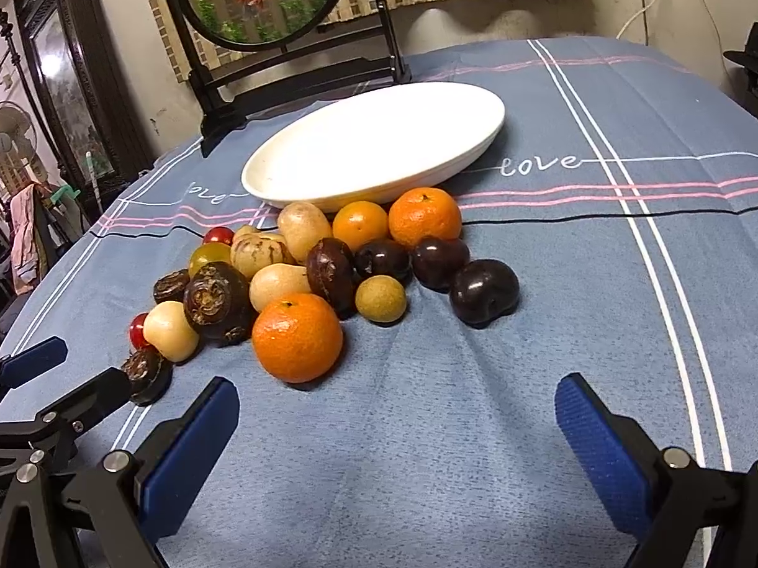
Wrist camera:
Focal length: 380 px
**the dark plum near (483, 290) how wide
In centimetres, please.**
3.5 cm

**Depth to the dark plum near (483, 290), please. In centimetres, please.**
17.8 cm

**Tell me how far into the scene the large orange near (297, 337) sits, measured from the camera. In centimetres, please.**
16.9 cm

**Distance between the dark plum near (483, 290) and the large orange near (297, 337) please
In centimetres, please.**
9.0 cm

